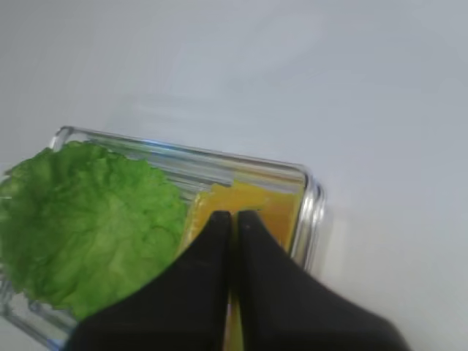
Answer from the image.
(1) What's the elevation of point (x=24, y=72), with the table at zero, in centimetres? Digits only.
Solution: 0.0
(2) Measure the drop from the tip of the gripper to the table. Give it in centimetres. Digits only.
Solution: 11.8
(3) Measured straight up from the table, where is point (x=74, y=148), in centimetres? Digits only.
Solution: 6.2
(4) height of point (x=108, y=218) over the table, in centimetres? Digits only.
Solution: 3.3
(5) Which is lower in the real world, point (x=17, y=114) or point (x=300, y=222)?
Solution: point (x=17, y=114)
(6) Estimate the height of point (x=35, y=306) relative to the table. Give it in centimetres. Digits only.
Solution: 4.2
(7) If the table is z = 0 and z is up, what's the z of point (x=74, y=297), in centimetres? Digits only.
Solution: 3.6
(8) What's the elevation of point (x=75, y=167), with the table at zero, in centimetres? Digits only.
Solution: 5.7
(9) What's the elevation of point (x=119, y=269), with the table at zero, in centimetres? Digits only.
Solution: 3.1
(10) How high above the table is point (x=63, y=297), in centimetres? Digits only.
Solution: 4.1
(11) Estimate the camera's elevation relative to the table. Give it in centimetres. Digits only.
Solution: 22.9
